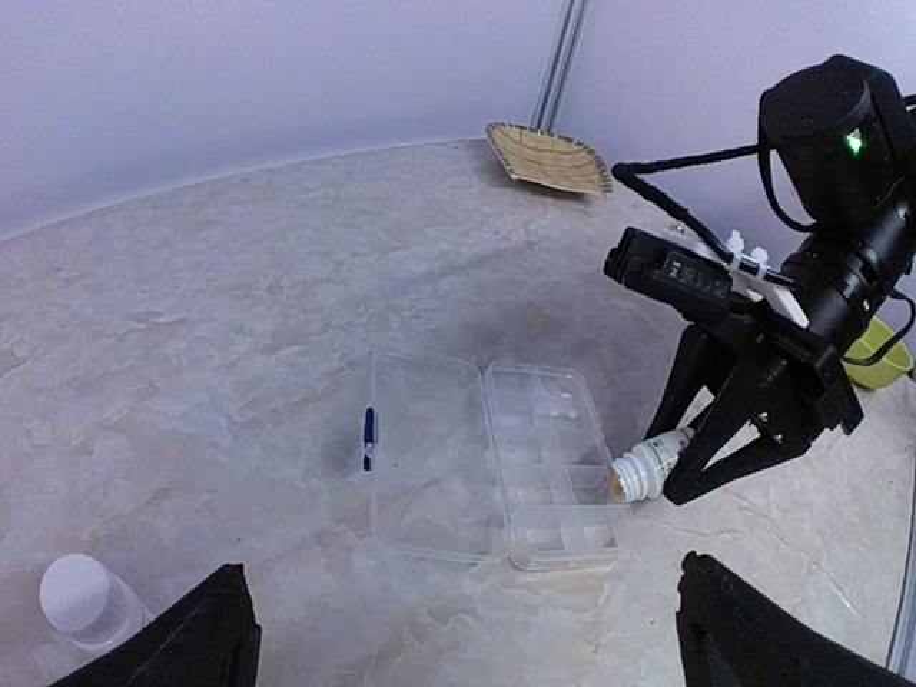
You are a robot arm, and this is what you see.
(1) If you cropped rows off the bottom of the photo one at a time, which of the white cap at 75,590 or the white bottle at 640,473 would disappear first?
Options: the white bottle | the white cap
Solution: the white cap
(2) Suppose one were moved onto the camera's line of sight to the other, both keeping their distances. Which of the white cap at 75,590 or the white bottle at 640,473 would do the blocking?
Options: the white cap | the white bottle
Solution: the white cap
(3) Which direction, left or right from the camera's perspective, does the white cap at 75,590 travel if someone pushes it directly away from the white bottle at 640,473?
Options: right | left
Solution: left
(4) In standard image pixel coordinates, would the check x(the white bottle at 640,473) > x(the white cap at 75,590) pass?
Options: no | yes
Solution: yes
(5) A graduated filter darkens the photo progressively toward its top edge. Which of the white cap at 75,590 or the white bottle at 640,473 gets darkened more?
Options: the white bottle | the white cap
Solution: the white bottle
